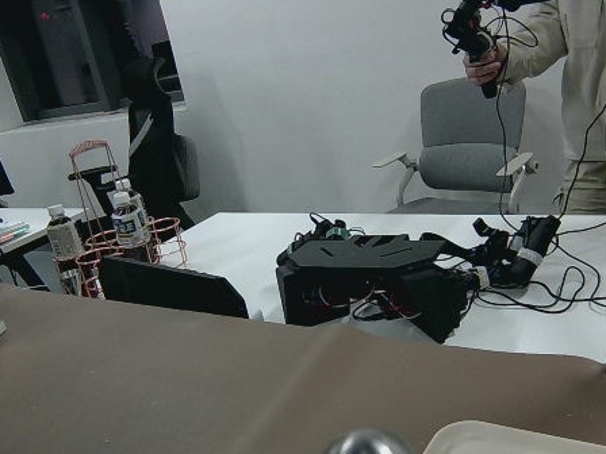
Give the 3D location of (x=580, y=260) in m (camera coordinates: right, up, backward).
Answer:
(0.490, -0.059, -1.094)

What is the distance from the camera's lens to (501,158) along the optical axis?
237.8 centimetres

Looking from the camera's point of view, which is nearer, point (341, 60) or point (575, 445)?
point (575, 445)

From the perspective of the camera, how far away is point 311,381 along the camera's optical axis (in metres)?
0.704

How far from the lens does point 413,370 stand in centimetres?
68.4

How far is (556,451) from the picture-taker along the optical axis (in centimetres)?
52.3

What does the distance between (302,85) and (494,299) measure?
2117 mm

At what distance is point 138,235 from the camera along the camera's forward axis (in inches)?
51.82

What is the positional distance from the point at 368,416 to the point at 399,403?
0.036 meters

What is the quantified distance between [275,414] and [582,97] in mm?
1200

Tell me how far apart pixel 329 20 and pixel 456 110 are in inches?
28.42

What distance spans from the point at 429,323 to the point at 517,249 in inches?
9.75

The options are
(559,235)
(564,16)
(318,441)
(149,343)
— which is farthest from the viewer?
(564,16)

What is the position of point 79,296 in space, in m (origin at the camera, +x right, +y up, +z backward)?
(-0.396, -0.124, -1.108)

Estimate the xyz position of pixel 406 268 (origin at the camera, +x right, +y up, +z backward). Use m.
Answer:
(0.152, -0.061, -0.912)

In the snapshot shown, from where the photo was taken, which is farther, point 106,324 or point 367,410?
point 106,324

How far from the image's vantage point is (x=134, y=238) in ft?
4.311

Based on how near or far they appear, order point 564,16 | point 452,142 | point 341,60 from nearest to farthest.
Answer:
point 564,16 → point 452,142 → point 341,60

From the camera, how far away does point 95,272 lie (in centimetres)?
124.9

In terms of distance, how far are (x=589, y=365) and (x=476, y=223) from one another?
1.641 feet

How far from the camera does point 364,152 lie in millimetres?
2926

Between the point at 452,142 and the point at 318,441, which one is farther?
the point at 452,142

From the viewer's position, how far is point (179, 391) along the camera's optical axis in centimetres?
74.2
